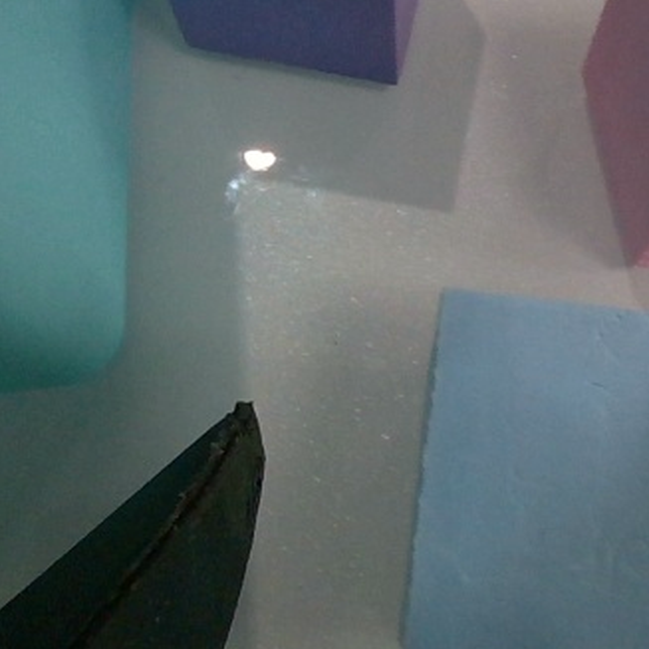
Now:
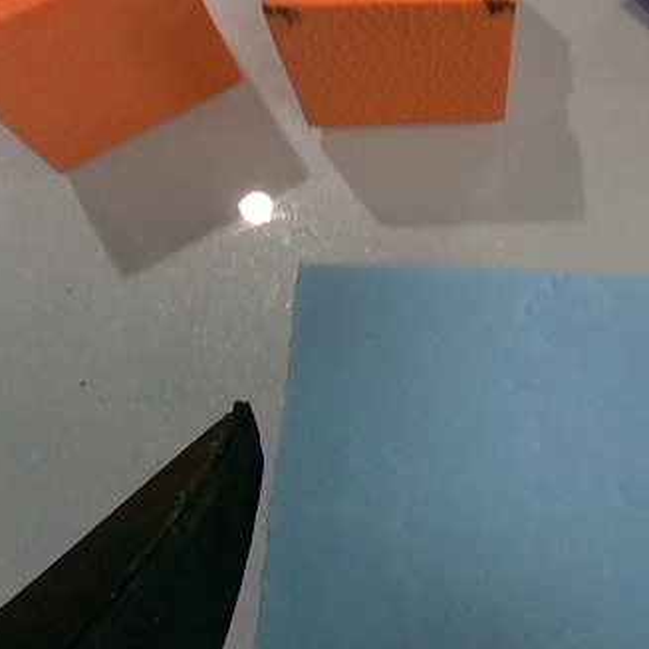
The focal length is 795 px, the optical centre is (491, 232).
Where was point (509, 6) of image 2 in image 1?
out of view
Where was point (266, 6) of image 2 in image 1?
out of view
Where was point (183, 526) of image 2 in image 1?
on the gripper
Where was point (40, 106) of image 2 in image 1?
out of view
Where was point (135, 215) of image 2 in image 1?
out of view
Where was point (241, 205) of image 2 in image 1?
out of view
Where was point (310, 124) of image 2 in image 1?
out of view
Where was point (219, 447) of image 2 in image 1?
on the gripper
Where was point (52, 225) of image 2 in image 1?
out of view
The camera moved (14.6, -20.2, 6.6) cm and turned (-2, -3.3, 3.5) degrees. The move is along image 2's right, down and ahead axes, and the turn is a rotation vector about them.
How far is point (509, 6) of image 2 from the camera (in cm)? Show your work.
Match in image 1: out of view, so can't triangulate
Depth ≈ 18.3 cm
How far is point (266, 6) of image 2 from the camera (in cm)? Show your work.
Match in image 1: out of view, so can't triangulate
Depth ≈ 17.8 cm
